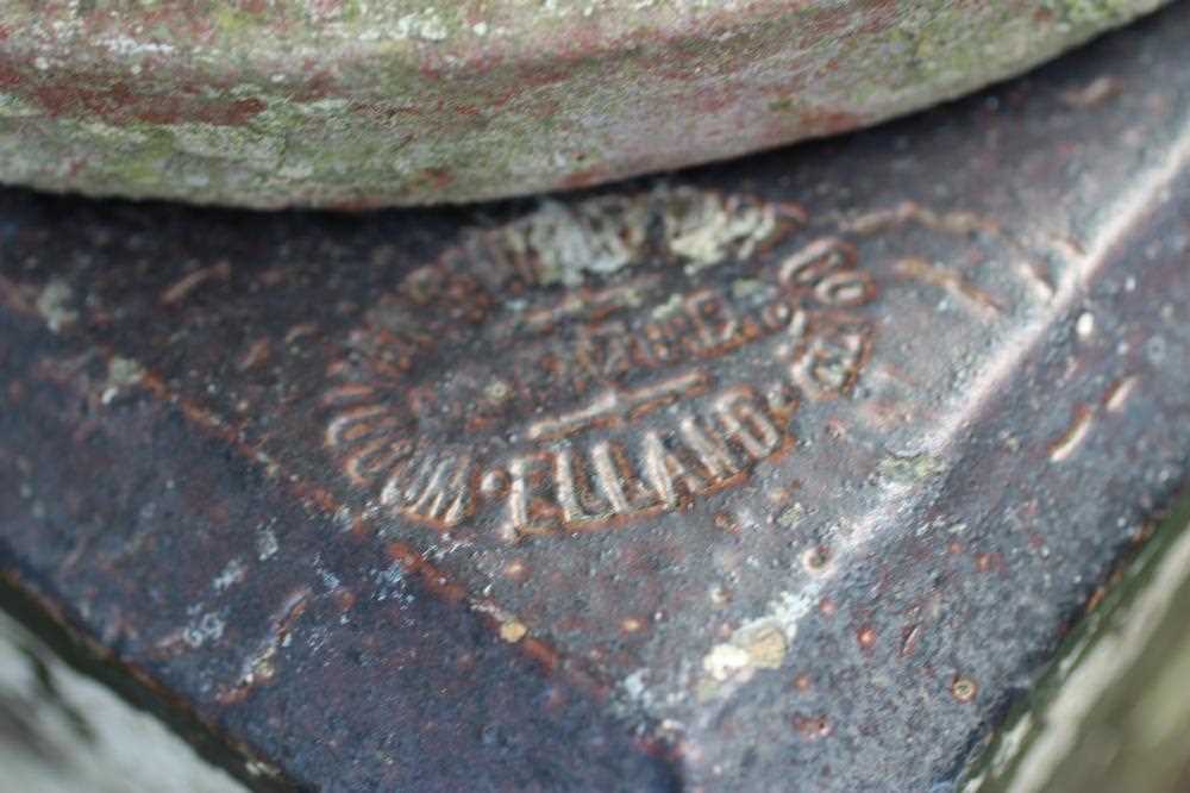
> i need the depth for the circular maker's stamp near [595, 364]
The circular maker's stamp near [595, 364] sits 0.260 m from the camera.
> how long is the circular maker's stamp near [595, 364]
The maximum extent of the circular maker's stamp near [595, 364] is roughly 0.063 m.
